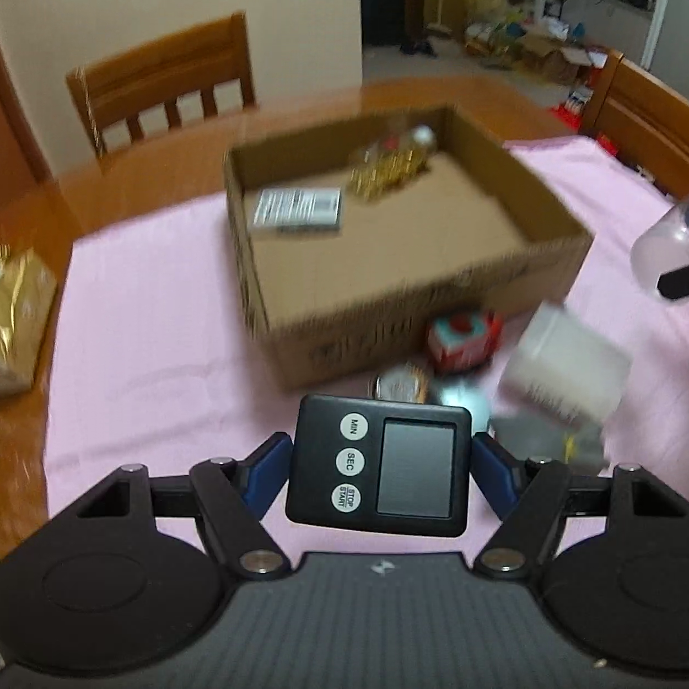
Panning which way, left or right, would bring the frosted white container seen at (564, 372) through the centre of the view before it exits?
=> Right.
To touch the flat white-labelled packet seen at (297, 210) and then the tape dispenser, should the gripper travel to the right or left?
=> Right.
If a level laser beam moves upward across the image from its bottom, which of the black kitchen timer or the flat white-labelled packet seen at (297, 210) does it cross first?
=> The black kitchen timer.
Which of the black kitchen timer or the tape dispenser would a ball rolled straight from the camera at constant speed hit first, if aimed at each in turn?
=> The black kitchen timer.
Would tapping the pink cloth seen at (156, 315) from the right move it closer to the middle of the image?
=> No.
